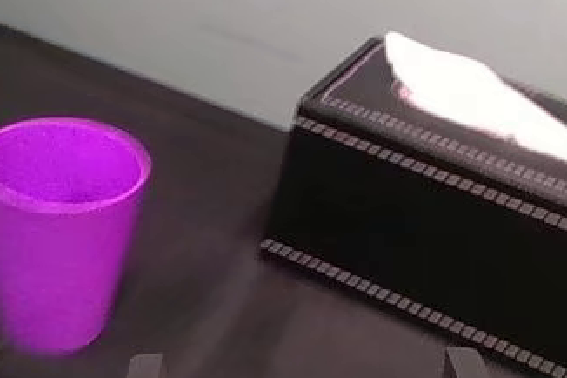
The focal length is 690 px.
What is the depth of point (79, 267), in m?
0.25
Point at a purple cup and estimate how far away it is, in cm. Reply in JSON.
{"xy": [61, 227], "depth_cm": 23.8}
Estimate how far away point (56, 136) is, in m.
0.29
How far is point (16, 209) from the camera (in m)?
0.24
